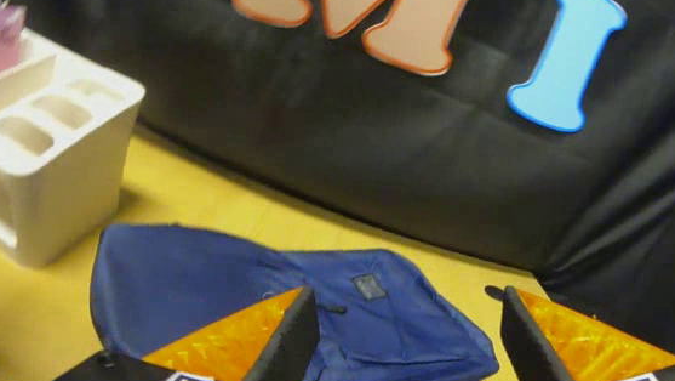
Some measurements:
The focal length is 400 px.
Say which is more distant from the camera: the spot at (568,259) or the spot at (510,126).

the spot at (568,259)

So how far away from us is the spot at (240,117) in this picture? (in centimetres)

60.8 centimetres

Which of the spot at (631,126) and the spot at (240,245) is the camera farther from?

the spot at (631,126)

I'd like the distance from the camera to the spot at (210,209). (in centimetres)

57.0 centimetres

